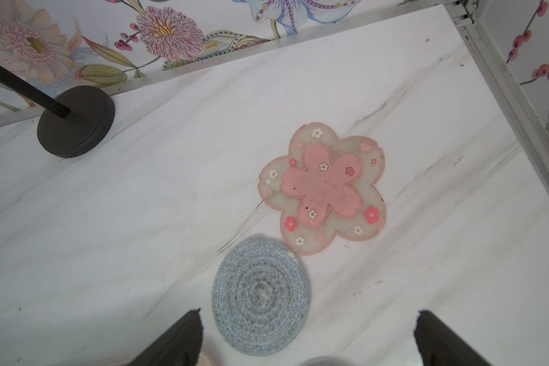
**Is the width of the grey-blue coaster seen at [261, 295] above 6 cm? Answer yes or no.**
yes

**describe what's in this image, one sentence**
A white marble-patterned surface with a flower-shaped mat, a round woven grey-blue coaster and a black round base with a rod, next to a floral-print backdrop, with dark gripper fingers at the bottom edge.

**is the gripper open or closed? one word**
Open

